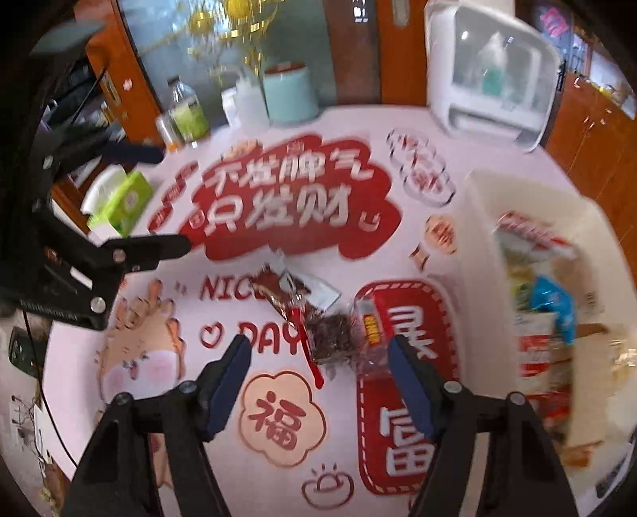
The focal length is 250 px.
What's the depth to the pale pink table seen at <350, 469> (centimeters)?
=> 15.4 centimeters
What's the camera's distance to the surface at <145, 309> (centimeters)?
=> 26.3 centimeters
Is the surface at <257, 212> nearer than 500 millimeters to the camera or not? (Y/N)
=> Y
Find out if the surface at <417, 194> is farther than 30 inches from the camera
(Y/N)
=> N
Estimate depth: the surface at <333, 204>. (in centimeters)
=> 30.5 centimeters
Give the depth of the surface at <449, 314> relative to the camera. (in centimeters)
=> 21.2 centimeters
